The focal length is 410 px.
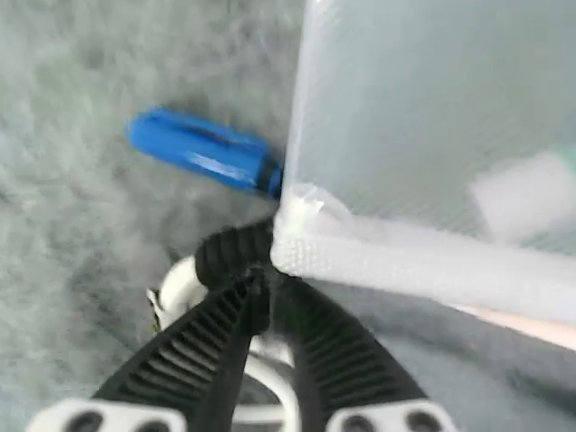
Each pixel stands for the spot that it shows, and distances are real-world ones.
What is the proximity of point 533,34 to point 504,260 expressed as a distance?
62 millimetres

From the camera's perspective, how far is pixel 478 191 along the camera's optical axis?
0.385ft

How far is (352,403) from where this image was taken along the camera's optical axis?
81mm

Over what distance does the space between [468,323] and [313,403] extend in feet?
0.226

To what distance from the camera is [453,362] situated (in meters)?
0.132

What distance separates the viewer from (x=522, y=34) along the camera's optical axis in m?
0.106

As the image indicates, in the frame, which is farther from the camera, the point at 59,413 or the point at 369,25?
the point at 369,25

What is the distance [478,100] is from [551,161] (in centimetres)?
2.6

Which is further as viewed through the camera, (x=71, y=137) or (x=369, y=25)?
(x=71, y=137)

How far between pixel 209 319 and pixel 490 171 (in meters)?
0.088

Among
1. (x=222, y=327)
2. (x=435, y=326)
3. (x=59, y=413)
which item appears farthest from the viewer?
(x=435, y=326)

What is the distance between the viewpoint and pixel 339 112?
0.120 m

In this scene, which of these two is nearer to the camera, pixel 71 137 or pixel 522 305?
pixel 522 305

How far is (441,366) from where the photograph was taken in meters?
0.133

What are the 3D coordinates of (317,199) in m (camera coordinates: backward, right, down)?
(-0.123, 0.009, -0.005)

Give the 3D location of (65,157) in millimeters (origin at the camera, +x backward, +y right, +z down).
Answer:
(-141, -75, -20)

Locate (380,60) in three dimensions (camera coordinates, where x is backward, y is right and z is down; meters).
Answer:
(-0.114, 0.026, -0.044)

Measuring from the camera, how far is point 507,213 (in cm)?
11.7

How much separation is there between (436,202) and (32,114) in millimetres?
135

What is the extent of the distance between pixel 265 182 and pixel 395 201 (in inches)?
1.56

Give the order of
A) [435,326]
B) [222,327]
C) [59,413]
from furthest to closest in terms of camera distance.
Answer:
[435,326]
[222,327]
[59,413]

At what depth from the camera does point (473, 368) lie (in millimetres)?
132

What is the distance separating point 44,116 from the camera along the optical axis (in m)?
0.139
